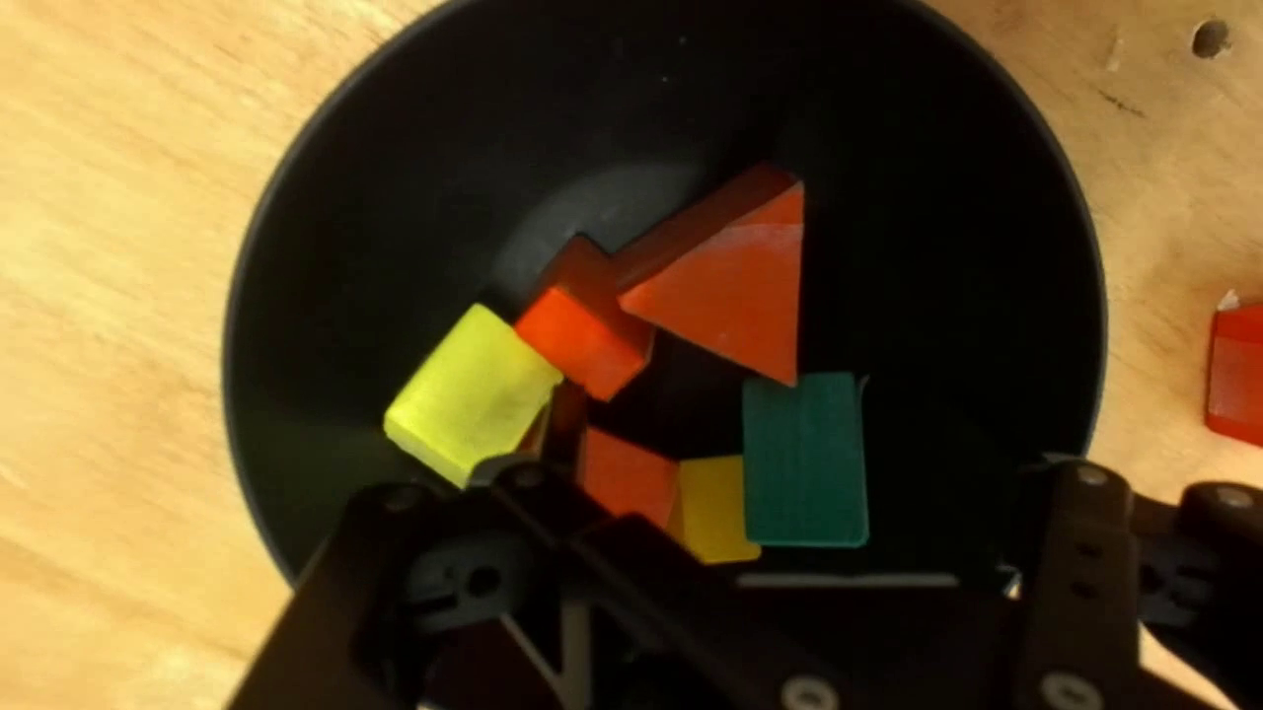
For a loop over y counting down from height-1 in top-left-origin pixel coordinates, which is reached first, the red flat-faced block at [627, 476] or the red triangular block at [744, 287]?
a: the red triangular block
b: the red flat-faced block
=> b
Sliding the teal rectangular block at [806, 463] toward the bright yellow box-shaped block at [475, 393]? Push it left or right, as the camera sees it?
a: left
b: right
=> a
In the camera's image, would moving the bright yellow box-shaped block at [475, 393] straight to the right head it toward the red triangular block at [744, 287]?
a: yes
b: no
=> a
